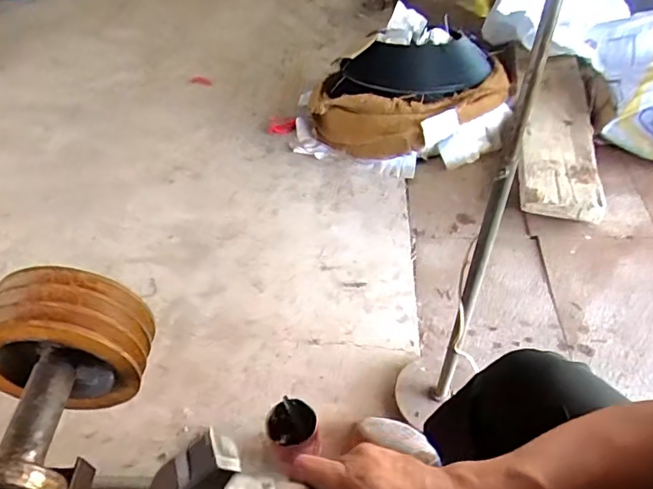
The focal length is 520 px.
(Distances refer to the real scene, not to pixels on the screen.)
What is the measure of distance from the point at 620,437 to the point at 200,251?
1078 mm

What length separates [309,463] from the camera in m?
0.337

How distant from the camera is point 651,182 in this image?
1353 millimetres

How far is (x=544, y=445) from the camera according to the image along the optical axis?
379 mm

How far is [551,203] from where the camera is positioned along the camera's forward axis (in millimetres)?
1242

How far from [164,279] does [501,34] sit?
1281mm

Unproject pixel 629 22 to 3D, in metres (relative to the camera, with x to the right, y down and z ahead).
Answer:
(0.906, -0.663, 1.541)

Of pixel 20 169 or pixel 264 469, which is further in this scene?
pixel 20 169

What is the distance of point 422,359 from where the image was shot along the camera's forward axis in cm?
104.3

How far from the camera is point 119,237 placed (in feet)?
4.397

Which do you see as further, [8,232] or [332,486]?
[8,232]

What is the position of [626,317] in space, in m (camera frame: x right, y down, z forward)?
(0.634, 0.154, 1.092)

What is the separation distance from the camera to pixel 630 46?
5.273ft

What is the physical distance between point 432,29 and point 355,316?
882 mm

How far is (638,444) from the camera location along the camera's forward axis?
0.371 meters

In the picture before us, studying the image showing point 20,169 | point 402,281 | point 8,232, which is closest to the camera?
point 402,281

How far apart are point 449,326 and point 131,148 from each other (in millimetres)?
1127

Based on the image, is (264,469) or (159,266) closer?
(264,469)

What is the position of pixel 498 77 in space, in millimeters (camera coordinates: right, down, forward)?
(475, -462, 1426)

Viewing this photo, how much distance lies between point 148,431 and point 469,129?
3.645 ft

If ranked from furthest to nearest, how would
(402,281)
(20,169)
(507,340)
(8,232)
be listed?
(20,169), (8,232), (402,281), (507,340)

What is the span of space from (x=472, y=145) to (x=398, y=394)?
821mm

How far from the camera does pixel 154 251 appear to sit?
1303 millimetres
